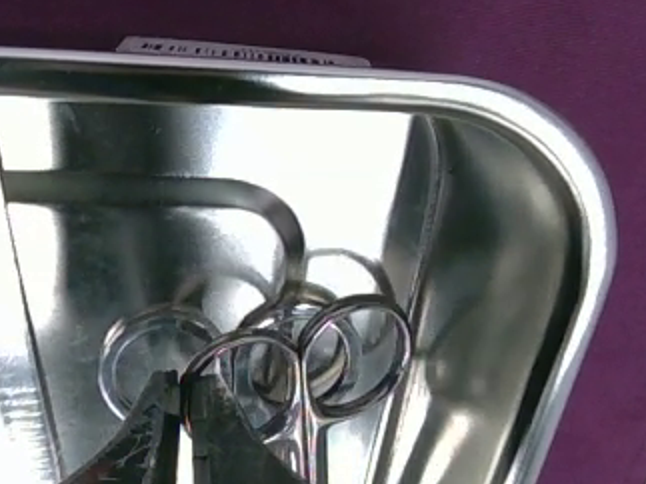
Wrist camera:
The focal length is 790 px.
the spot at (97, 223) depth (from camera) - 0.141 meters
straight-line distance the spot at (429, 437) to the spot at (113, 221) - 0.079 meters
closer to camera (the spot at (141, 473) vs the spot at (423, 417)) - the spot at (141, 473)
the spot at (291, 27) distance from viewpoint - 0.133 meters
more remote of the spot at (429, 437) and the spot at (113, 221) - the spot at (429, 437)
